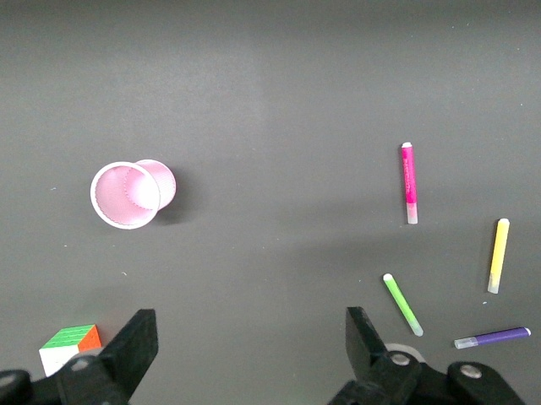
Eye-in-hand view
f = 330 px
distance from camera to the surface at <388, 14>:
48 cm.
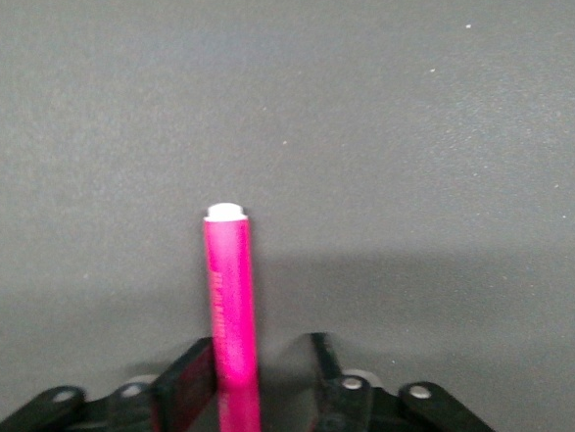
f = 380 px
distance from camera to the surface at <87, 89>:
15 cm.
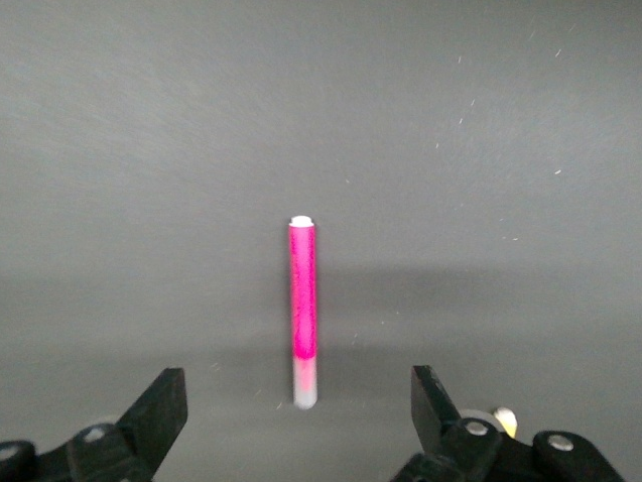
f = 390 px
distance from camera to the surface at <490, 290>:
29 cm.
